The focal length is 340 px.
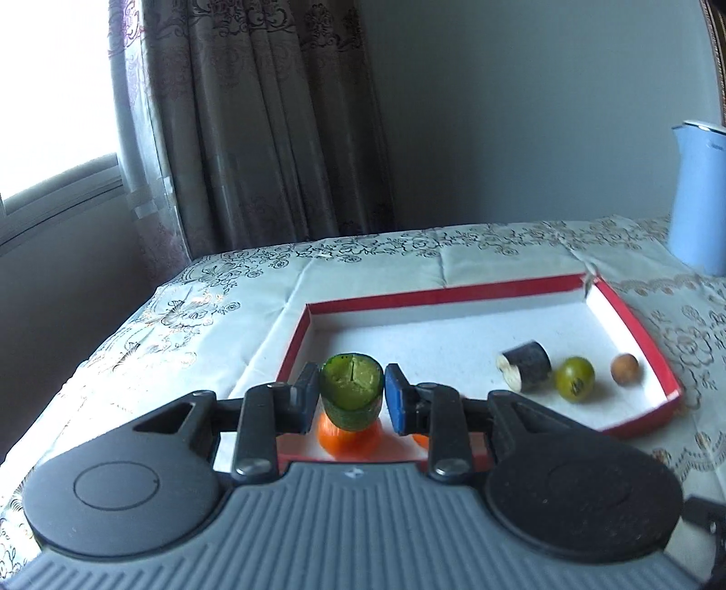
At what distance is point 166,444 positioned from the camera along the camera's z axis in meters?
0.063

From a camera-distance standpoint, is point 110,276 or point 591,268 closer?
point 591,268

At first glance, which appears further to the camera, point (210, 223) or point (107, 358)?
point (210, 223)

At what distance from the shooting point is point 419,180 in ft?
3.947

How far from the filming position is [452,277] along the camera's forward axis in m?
0.418

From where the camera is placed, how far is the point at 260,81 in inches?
28.46

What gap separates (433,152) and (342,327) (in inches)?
38.48

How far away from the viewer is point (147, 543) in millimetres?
35

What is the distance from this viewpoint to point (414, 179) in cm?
120.9

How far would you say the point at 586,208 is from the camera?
0.912 metres

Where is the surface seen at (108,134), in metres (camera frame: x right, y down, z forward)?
(-0.611, -0.384, 0.610)

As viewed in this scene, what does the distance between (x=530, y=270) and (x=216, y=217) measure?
638mm

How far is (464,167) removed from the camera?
1087mm

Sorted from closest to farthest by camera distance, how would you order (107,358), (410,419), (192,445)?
1. (192,445)
2. (410,419)
3. (107,358)

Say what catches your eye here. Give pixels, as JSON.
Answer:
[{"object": "red tray", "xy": [653, 354]}]

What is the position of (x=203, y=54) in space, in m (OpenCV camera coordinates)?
(-0.323, -0.503, 0.544)

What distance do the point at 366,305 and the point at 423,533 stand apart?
0.304 metres

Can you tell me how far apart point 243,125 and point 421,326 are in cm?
65.2
